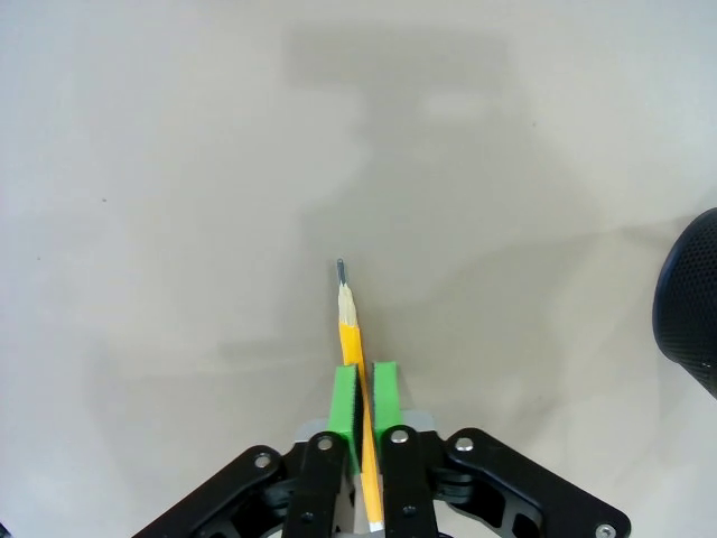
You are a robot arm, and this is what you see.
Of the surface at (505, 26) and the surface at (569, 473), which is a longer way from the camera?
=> the surface at (569, 473)
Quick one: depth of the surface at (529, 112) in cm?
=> 12.8 centimeters
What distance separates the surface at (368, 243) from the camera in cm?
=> 14.7 centimeters
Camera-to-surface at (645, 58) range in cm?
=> 11.5 centimeters
